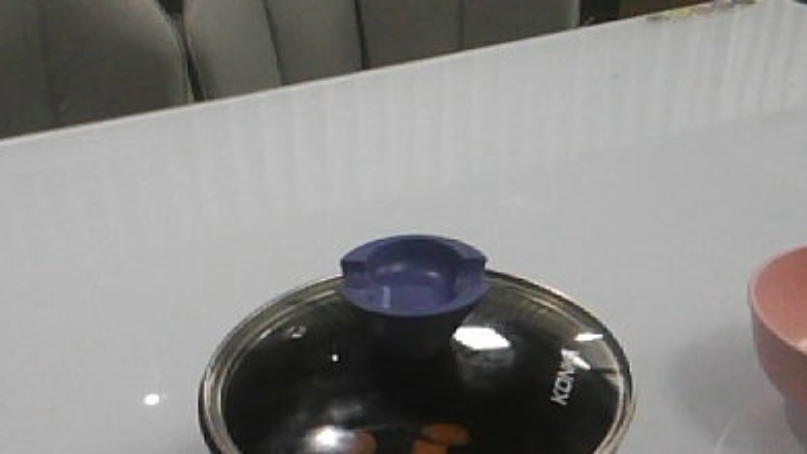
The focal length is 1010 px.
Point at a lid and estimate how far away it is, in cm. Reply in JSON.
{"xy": [397, 382], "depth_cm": 45.6}
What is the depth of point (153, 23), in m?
1.059
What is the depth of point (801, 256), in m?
0.531
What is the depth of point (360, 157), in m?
0.805
